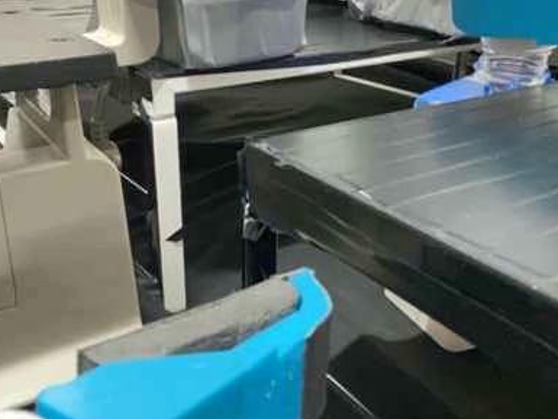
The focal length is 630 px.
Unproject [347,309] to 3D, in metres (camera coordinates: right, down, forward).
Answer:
(0.045, 0.066, 0.424)

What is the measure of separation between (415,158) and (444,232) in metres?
0.059

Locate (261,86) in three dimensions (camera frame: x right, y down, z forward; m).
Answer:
(-0.026, -0.179, 0.917)

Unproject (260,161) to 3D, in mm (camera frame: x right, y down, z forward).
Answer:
(-7, -18, 240)

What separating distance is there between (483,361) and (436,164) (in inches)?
7.71

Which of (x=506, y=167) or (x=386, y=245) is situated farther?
(x=506, y=167)

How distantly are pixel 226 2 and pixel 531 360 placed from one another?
25.3 cm

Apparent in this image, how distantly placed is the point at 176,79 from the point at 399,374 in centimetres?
20.8

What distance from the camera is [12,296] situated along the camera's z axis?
0.318 m

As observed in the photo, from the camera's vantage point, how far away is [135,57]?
1.125ft

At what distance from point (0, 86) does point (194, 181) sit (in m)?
0.356

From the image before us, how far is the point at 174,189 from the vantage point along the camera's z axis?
37.2 cm

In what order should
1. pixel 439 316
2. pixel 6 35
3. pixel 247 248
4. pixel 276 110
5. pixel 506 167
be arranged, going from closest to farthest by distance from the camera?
pixel 439 316 → pixel 506 167 → pixel 247 248 → pixel 6 35 → pixel 276 110

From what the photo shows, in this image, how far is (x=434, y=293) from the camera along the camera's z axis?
0.181 metres

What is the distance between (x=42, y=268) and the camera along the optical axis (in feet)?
1.057

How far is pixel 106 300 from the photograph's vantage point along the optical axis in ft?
1.148

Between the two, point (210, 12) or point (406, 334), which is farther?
point (406, 334)

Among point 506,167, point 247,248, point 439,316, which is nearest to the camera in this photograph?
point 439,316

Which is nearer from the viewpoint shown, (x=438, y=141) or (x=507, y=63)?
(x=438, y=141)

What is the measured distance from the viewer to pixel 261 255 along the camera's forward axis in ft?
0.865

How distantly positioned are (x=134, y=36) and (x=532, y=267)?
25.0 centimetres

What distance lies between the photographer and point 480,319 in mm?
169

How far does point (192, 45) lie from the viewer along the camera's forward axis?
1.118 ft
